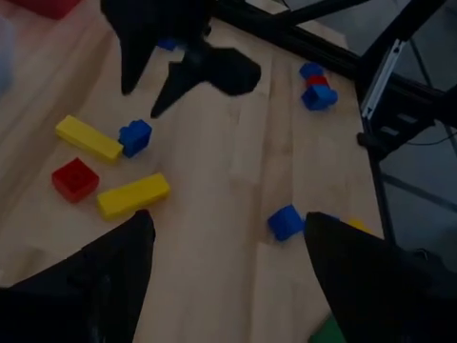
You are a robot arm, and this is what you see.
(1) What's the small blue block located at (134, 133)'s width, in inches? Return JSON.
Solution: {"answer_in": 1.4}
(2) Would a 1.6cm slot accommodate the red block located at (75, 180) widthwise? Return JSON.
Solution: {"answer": false}
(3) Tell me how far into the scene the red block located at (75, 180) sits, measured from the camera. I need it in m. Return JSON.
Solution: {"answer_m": 0.301}
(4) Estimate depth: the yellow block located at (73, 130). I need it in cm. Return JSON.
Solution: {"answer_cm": 34.0}
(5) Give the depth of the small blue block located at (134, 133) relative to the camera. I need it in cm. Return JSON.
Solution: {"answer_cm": 34.2}
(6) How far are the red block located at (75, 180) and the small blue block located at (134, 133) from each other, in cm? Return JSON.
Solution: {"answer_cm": 8.2}
